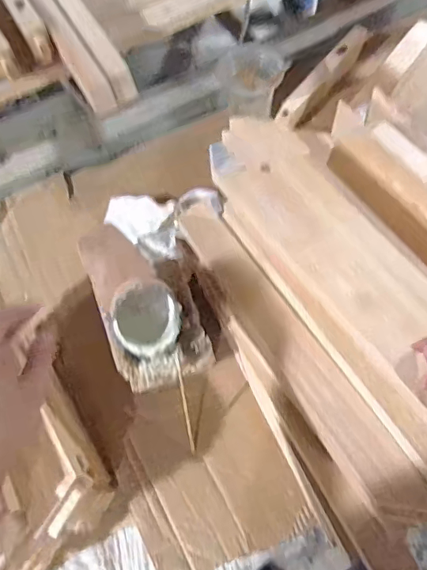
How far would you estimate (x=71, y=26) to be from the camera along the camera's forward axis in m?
0.65

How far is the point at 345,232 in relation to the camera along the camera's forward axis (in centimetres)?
55.9

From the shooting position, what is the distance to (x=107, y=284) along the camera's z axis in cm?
60.4

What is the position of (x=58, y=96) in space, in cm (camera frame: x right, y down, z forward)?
(-27.1, -32.8, 84.5)

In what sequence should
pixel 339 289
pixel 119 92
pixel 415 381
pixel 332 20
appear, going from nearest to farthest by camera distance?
pixel 415 381
pixel 339 289
pixel 119 92
pixel 332 20

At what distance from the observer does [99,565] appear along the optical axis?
0.67 m

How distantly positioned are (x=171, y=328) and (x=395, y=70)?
728 millimetres

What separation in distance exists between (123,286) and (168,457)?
26.2 cm

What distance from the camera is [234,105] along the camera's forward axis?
33.49 inches

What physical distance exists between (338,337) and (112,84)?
42.5 centimetres

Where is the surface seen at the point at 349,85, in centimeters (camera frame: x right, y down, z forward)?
(27.3, -40.2, 96.4)

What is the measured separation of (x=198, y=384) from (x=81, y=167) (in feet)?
1.46

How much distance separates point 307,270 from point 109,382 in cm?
37.1

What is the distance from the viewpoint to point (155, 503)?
687mm

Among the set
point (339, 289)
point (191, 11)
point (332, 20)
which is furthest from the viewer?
point (332, 20)

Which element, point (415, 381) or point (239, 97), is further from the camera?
point (239, 97)

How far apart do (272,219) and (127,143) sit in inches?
16.45

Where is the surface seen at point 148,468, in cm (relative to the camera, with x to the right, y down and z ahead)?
(-9.1, 25.4, 70.5)

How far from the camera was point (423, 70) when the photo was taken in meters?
0.97

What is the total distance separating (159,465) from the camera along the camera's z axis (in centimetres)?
70.5

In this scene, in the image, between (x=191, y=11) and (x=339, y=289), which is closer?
(x=339, y=289)

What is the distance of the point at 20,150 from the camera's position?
86.5 cm

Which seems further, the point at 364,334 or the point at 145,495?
the point at 145,495
